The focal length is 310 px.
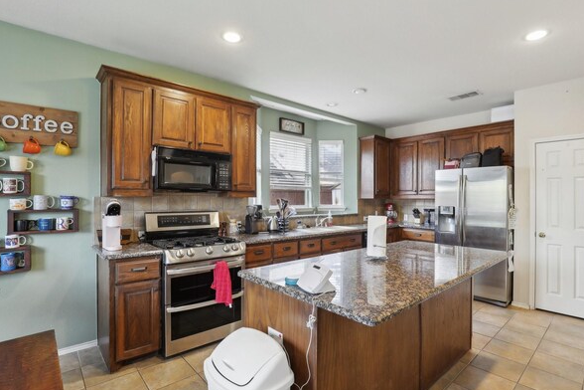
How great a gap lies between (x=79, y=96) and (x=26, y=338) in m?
1.98

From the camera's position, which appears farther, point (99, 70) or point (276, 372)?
point (99, 70)

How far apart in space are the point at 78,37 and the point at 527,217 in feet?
16.5

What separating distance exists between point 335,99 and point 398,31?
69.3 inches

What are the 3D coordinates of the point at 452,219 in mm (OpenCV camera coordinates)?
(2203, 335, 4211)

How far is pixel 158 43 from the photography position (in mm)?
2741

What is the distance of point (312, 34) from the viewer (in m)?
2.56

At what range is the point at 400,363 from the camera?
1.89 m

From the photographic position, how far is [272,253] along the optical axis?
3.28m

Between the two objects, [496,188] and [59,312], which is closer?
[59,312]

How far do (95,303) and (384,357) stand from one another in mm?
2492

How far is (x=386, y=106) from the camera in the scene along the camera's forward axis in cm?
450

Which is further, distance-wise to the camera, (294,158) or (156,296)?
(294,158)

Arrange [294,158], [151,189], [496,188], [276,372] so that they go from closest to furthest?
[276,372] < [151,189] < [496,188] < [294,158]

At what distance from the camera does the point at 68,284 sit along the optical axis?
2.69 m

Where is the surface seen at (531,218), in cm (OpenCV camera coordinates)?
(287, 28, 364)

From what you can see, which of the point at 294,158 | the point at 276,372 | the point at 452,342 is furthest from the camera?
the point at 294,158

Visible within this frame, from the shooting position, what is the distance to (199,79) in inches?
134

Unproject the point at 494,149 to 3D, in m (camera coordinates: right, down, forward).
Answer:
(2.64, -0.59, 3.99)

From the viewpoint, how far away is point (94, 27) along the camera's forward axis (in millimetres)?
2506

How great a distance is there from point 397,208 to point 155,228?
4205 millimetres

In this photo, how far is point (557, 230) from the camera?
3460 millimetres

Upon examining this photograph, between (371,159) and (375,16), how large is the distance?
3.02m
